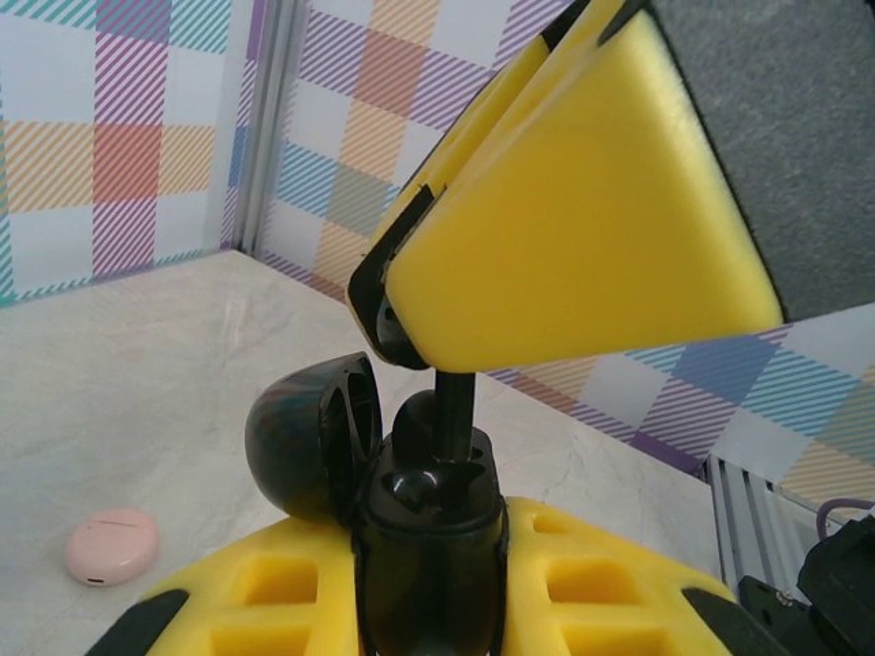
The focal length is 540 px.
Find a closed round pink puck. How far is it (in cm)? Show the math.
Location: (114, 548)
Opposite edges: (112, 509), (112, 585)
Span in pixels = 585 - 509 = 76 px
Real span ≈ 4.6 cm
Distance = focal length · real span / span in pixels = 540 · 4.6 / 76 = 32.7 cm
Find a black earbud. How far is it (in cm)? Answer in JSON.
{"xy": [293, 440], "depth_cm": 6.8}
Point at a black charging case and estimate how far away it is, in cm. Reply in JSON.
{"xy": [427, 525], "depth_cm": 6.6}
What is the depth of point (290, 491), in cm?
6.8
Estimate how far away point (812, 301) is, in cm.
5.4
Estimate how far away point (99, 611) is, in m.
0.304
